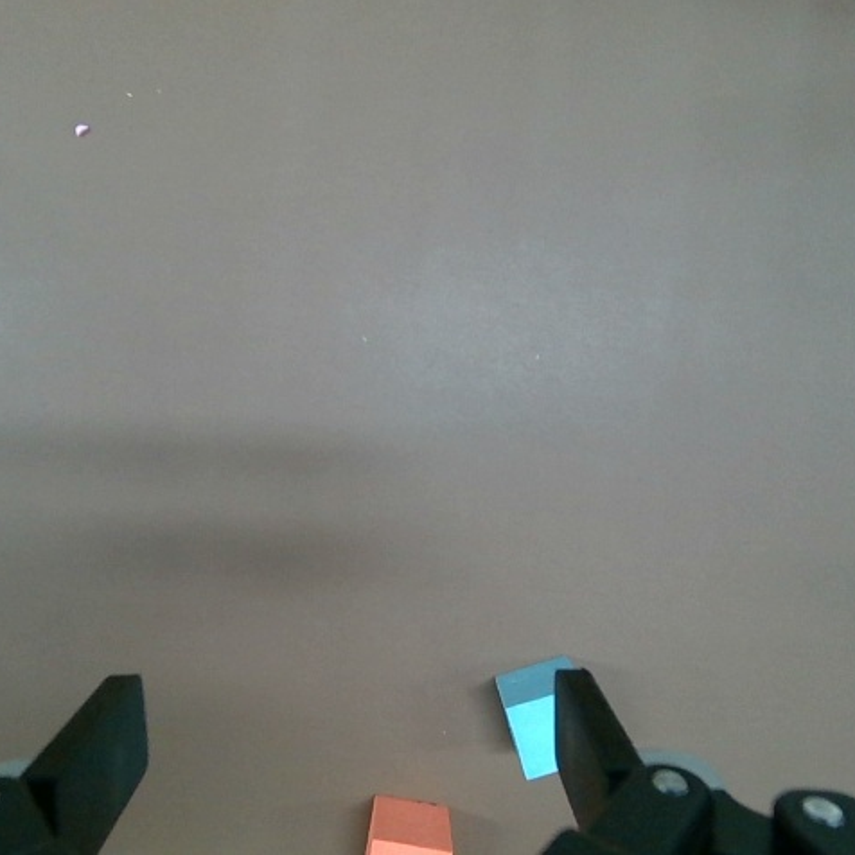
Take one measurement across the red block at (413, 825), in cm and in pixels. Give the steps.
Real span ≈ 6.4 cm
Opposite edges: (370, 825), (449, 825)
Apparent span = 449 − 370 = 79 px
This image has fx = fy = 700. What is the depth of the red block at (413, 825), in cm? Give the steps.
Depth = focal length × real span / apparent span = 700 × 6.4 / 79 = 56.7 cm
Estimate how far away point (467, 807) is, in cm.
57.5
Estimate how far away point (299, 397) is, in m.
0.550
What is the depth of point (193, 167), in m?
0.536
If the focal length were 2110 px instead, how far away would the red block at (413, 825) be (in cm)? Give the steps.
Depth = focal length × real span / apparent span = 2110 × 6.4 / 79 = 170.9 cm
